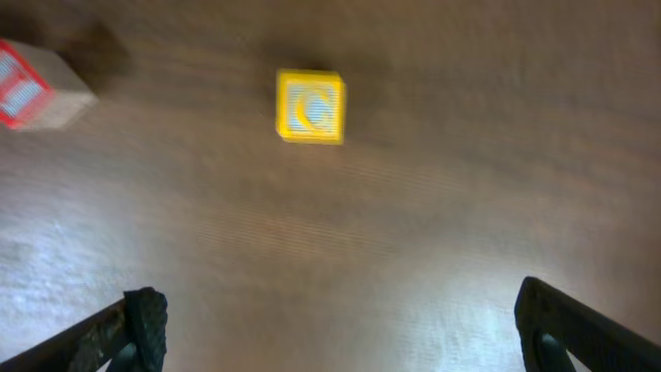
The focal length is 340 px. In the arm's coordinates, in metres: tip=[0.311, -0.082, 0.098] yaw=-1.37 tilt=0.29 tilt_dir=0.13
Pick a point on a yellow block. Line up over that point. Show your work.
Yellow block: pixel (311, 89)
Going straight down, the gripper lands at: (325, 212)
Offset right in the image ≈ -0.007 m
Offset up in the image ≈ 0.068 m
Image right, in the arm's axes = (cos(yaw), sin(yaw)) = (cos(-1.37), sin(-1.37)) = (0.199, -0.980)
Image up, in the arm's axes = (-sin(yaw), cos(yaw)) = (0.980, 0.199)
Move = offset right · image right + offset up · image up = -0.007 · (0.199, -0.980) + 0.068 · (0.980, 0.199) = (0.065, 0.020) m
New position = tip + move = (0.311, -0.082) + (0.065, 0.020) = (0.376, -0.062) m
Length of the move = √(0.065² + 0.020²) = 0.068 m
Lined up before the move (within 0.02 m)? 0.068 ≥ 0.02, so no
